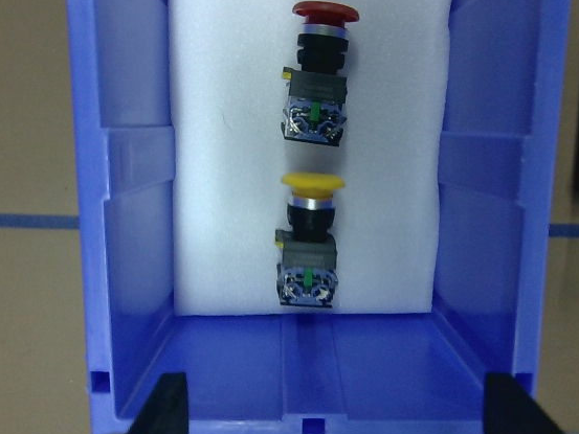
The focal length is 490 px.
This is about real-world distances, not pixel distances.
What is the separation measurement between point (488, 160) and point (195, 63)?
0.587 feet

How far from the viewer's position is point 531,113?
19.8 cm

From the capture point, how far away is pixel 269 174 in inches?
12.13

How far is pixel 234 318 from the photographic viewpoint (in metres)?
0.322

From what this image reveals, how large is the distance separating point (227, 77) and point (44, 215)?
0.539 ft

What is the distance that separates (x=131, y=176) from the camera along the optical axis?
0.230m

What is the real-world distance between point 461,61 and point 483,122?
51mm

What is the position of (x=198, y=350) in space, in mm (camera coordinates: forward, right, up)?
(282, -52, -77)

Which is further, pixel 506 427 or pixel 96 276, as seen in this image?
pixel 96 276

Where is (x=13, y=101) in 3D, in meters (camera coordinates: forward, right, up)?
(0.329, -0.186, 0.078)

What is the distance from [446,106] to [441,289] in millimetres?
114

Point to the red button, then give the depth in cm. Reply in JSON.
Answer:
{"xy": [319, 87], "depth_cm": 26.8}

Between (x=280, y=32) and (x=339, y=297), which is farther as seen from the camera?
(x=339, y=297)

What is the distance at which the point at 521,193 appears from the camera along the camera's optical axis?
0.202m

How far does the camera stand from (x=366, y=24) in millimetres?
292

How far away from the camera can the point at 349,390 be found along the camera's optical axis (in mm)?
244

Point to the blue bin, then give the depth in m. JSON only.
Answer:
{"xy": [133, 163], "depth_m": 0.233}

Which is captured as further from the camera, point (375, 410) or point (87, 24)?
point (375, 410)

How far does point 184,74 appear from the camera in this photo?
0.973 ft
